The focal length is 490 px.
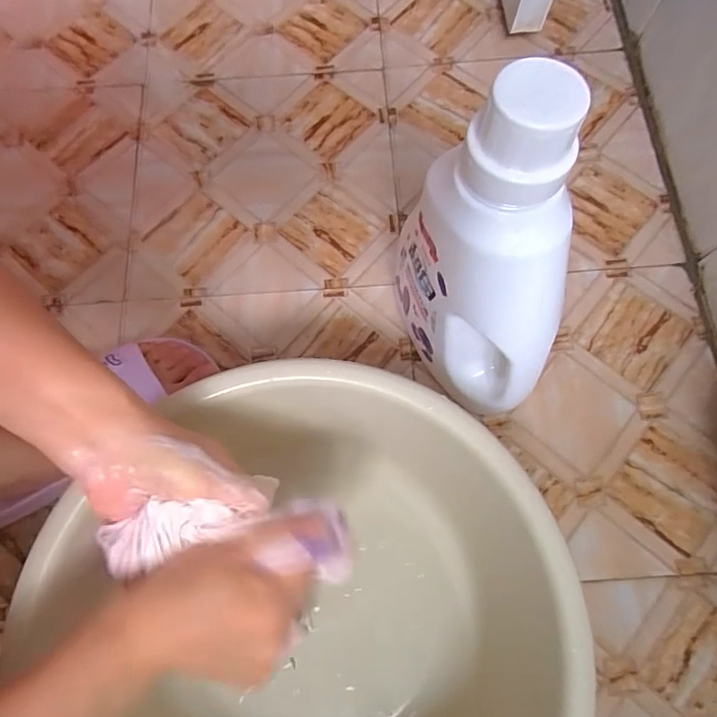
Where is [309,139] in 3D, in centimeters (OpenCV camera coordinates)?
(-5.8, -25.8, 58.1)

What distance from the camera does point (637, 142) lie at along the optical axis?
1.843ft

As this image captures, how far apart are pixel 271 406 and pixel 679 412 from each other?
385mm

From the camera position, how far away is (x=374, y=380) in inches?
14.11

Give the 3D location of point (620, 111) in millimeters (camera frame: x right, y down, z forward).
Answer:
(305, -288, 577)

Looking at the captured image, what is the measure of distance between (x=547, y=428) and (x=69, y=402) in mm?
401

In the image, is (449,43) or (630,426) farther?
(449,43)

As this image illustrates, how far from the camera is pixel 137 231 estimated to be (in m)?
0.547

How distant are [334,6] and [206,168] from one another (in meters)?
0.287

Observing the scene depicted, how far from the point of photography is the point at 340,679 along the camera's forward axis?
0.416 meters

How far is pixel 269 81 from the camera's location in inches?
24.23

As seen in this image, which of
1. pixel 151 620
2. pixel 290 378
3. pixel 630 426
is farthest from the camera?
pixel 630 426

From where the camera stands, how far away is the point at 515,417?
1.583 feet

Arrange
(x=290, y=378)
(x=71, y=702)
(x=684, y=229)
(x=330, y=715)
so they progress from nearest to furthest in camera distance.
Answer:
(x=71, y=702)
(x=290, y=378)
(x=330, y=715)
(x=684, y=229)

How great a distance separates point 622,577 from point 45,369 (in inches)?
18.66

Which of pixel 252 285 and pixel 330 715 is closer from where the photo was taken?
pixel 330 715

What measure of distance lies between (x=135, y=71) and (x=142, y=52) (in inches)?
1.17

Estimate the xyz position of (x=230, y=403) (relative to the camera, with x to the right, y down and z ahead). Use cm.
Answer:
(-9.5, 3.3, 36.6)

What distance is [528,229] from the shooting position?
278 mm

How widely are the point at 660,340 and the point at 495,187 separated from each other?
336 millimetres

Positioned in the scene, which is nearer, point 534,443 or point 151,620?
point 151,620

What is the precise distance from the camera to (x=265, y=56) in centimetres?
62.6

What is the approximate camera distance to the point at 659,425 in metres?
0.471
